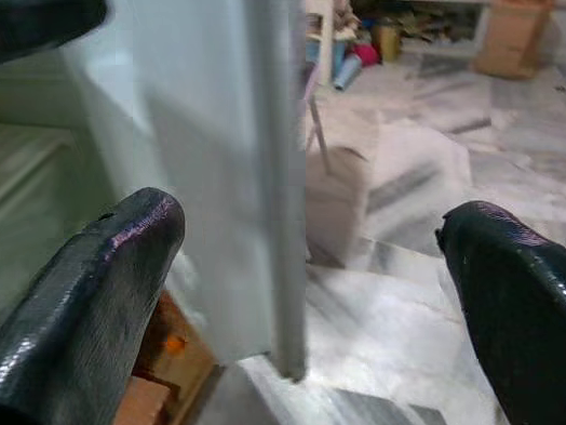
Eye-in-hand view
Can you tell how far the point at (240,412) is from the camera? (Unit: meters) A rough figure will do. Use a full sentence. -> The point at (240,412) appears at a camera distance of 0.87 metres.
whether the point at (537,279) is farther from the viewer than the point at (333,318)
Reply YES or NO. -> NO
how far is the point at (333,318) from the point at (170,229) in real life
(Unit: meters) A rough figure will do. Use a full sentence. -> As the crow flies, the point at (170,229) to the point at (333,318) is 0.96 metres.
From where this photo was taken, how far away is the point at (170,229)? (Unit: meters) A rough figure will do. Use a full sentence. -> The point at (170,229) appears at a camera distance of 0.10 metres.
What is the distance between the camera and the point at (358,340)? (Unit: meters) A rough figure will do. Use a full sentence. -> From where the picture was taken, the point at (358,340) is about 0.98 metres away.
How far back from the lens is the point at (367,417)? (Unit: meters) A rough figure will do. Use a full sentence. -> In this image, the depth of the point at (367,417) is roughly 0.86 metres.
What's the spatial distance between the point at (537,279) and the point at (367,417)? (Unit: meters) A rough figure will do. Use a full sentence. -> In the real scene, the point at (537,279) and the point at (367,417) are separated by 0.89 metres, point to point.
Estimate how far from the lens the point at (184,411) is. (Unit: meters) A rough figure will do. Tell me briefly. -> The point at (184,411) is at a depth of 0.82 metres.
